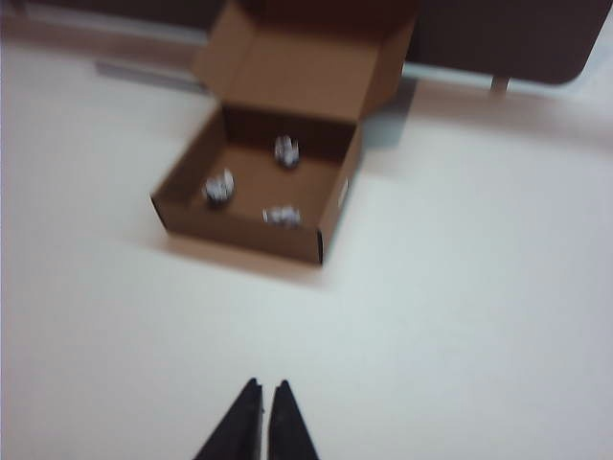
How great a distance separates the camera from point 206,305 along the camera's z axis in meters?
0.469

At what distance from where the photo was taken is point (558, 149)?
59.1 cm

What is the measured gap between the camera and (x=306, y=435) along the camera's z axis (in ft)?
0.257

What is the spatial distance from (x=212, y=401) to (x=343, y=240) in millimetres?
224

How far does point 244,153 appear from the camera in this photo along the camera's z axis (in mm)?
620

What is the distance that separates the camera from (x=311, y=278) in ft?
1.586

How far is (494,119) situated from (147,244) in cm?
51.1

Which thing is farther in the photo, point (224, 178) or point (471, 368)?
point (224, 178)

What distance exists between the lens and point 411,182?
22.34 inches

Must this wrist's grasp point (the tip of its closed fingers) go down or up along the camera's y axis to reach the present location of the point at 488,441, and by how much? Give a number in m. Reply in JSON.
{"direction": "down", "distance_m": 0.142}

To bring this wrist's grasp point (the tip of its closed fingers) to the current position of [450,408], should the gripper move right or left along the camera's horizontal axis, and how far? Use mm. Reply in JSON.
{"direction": "right", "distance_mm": 131}

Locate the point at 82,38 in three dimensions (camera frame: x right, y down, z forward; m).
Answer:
(-0.449, -0.372, 0.857)

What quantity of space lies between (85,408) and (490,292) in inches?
16.27

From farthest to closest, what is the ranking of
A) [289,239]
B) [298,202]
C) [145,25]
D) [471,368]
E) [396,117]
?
[145,25] > [396,117] > [298,202] > [289,239] > [471,368]

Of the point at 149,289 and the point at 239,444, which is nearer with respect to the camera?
the point at 239,444

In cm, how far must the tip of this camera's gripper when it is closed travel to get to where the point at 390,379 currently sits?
33.8

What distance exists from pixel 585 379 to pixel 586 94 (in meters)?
0.467

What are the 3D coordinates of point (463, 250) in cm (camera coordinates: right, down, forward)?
(17.2, 2.5, 49.6)

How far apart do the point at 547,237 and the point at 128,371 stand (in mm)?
472

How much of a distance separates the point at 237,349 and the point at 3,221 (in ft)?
1.214

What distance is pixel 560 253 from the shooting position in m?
0.486

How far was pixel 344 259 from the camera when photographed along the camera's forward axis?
0.497 metres

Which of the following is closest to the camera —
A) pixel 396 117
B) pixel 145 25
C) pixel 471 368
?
pixel 471 368

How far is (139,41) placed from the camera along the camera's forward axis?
83.5 centimetres

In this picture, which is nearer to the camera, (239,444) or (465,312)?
(239,444)

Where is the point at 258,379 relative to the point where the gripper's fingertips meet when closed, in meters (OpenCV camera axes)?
(-0.042, 0.105, 0.318)

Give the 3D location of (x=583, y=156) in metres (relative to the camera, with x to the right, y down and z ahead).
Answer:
(0.361, -0.095, 0.581)
